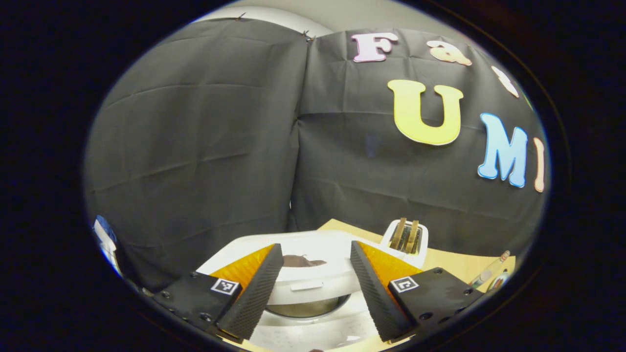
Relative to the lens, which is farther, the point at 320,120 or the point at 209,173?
the point at 320,120

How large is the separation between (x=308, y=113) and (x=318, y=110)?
0.06m

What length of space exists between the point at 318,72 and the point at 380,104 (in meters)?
0.41

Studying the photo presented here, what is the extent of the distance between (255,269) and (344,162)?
0.65 m

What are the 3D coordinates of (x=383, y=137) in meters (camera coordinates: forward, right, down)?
(0.568, 0.279, -0.188)

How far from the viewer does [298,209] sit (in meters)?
0.91

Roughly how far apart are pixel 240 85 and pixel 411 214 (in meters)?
0.95

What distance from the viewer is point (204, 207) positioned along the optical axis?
535 millimetres

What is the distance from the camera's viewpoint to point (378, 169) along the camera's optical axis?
608 mm

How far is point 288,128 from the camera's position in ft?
2.34

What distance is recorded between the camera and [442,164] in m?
0.43

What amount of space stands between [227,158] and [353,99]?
24.30 inches

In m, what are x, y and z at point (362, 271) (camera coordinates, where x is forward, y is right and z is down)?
(0.095, 0.037, 0.081)

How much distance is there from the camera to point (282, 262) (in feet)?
0.45

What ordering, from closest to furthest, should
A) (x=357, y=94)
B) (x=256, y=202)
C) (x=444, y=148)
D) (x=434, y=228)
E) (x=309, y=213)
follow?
(x=444, y=148)
(x=434, y=228)
(x=357, y=94)
(x=256, y=202)
(x=309, y=213)

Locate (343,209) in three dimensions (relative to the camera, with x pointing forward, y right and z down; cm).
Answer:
(74.7, 14.5, 17.3)

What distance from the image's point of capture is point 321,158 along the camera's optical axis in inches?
29.83

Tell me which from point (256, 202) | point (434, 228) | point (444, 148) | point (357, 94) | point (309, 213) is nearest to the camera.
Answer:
point (444, 148)

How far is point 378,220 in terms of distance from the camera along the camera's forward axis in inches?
25.48

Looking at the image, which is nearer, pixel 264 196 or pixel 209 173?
pixel 209 173

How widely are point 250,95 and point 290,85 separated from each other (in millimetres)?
221

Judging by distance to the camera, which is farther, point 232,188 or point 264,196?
point 264,196

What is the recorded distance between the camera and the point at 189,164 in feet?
1.51
